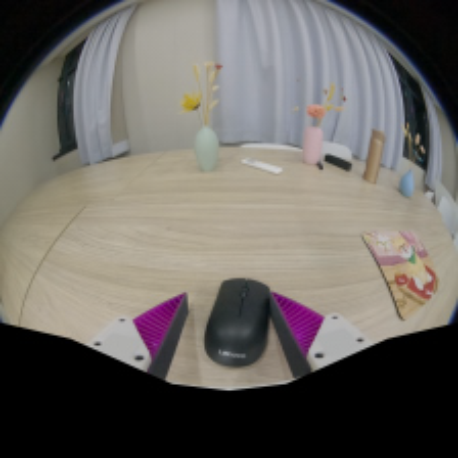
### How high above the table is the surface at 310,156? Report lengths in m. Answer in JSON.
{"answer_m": 0.035}

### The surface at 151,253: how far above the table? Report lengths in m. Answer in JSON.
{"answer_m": 0.000}

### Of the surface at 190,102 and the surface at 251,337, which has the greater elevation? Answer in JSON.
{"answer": "surface at 190,102"}

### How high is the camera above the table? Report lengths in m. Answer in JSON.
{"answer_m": 0.191}

